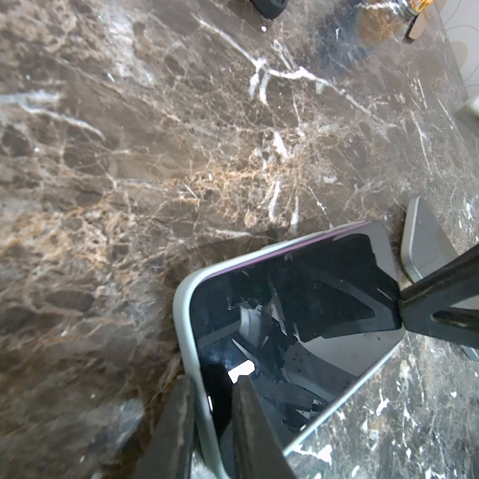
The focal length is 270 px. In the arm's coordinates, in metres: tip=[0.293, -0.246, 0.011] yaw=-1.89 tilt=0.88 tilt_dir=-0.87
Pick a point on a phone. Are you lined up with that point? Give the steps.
Phone: pixel (287, 315)
Where the gripper would land, going straight down: (208, 394)
Error right in the image ≈ 0.041 m
Error up in the image ≈ 0.025 m
Image right, in the arm's axes = (cos(yaw), sin(yaw)) = (cos(-1.89), sin(-1.89)) = (-0.314, -0.949)
Image up, in the arm's axes = (-sin(yaw), cos(yaw)) = (0.949, -0.314)
Move = error right · image right + error up · image up = 0.041 · (-0.314, -0.949) + 0.025 · (0.949, -0.314) = (0.011, -0.047) m
New position = tip + move = (0.293, -0.246) + (0.011, -0.047) = (0.304, -0.293) m
Distance to move = √(0.011² + (-0.047)²) = 0.048 m
Lined up (within 0.02 m)? 0.048 ≥ 0.02, so no
